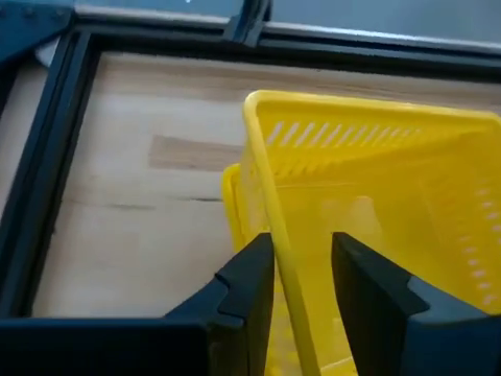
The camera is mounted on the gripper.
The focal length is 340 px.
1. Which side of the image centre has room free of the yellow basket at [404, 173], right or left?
Left.
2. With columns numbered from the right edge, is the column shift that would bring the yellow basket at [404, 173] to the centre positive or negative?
Positive.
